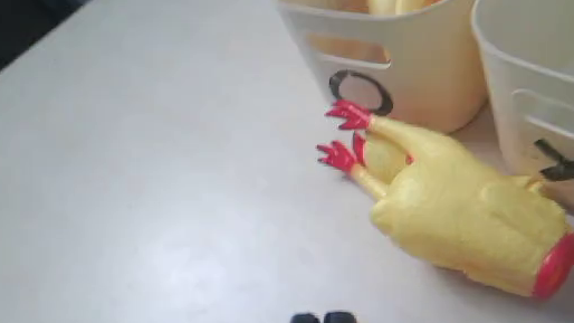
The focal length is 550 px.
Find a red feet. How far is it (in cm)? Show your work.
Pixel: (357, 117)
Opposite edges: (343, 129), (354, 103)
Apparent size = sqrt((354 - 343)**2 + (129 - 103)**2) = 28 px
Actual size ~ 2.3 cm
Depth = focal length * actual size / apparent size = 550 * 2.3 / 28 = 45.2 cm
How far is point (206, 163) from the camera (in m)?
0.560
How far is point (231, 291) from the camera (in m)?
0.459
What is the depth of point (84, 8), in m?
0.855
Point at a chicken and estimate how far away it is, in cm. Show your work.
Pixel: (481, 222)
Opposite edges: (417, 256), (468, 152)
Apparent size = sqrt((468 - 417)**2 + (256 - 152)**2) = 116 px
Actual size ~ 7.8 cm
Depth = focal length * actual size / apparent size = 550 * 7.8 / 116 = 37.0 cm
